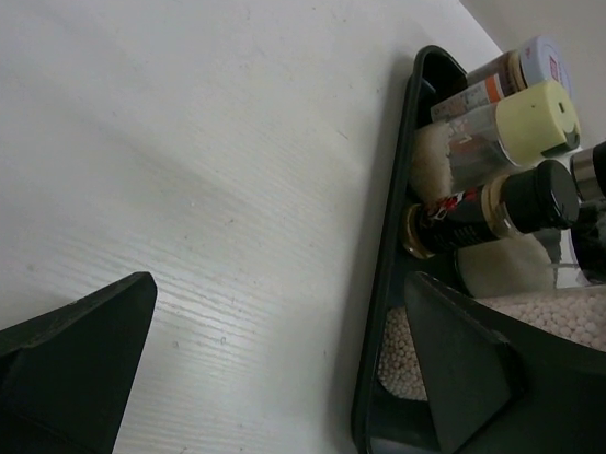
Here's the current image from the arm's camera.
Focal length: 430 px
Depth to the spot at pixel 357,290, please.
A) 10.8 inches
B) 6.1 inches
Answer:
A
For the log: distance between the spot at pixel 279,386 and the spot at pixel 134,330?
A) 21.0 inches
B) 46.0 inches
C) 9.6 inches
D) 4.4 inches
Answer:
D
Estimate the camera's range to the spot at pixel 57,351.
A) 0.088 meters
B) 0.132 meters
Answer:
A
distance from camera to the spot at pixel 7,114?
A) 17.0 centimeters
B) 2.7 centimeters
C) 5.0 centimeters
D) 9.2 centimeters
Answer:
A
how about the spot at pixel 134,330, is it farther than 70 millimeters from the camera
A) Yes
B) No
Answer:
A
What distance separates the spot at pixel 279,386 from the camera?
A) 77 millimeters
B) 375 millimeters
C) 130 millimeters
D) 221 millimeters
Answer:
D
